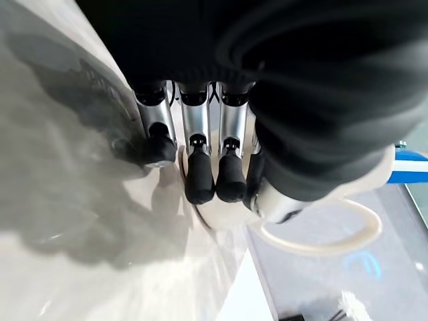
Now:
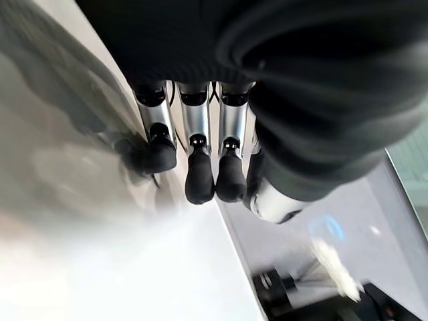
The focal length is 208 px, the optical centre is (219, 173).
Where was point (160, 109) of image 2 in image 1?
on the gripper
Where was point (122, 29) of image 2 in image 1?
on the gripper
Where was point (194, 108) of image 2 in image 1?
on the gripper
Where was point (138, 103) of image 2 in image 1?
on the gripper
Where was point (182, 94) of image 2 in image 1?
on the gripper
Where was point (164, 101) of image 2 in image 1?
on the gripper
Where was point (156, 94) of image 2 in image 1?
on the gripper
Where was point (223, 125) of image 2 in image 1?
on the gripper
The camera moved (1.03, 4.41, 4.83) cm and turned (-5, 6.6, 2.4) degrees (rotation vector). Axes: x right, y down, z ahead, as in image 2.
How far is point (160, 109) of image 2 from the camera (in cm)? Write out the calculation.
In image 1: it moves with the camera, so can't triangulate
Estimated depth ≈ 11.9 cm
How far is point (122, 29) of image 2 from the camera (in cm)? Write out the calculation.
In image 1: it moves with the camera, so can't triangulate
Estimated depth ≈ 6.1 cm
